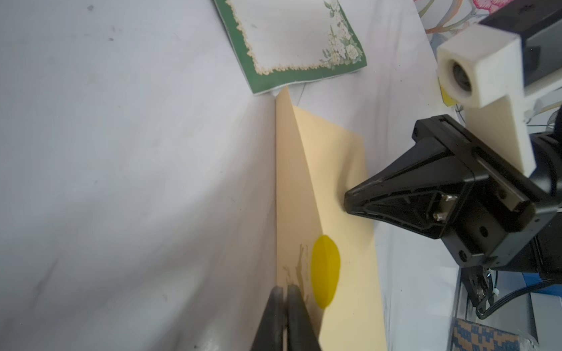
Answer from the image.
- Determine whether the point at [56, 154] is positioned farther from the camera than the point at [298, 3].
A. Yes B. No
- B
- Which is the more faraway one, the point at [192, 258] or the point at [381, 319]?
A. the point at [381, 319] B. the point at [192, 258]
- A
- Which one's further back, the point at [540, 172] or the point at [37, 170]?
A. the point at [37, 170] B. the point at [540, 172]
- B
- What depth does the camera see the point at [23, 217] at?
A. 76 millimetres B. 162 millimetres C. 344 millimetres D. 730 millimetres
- A
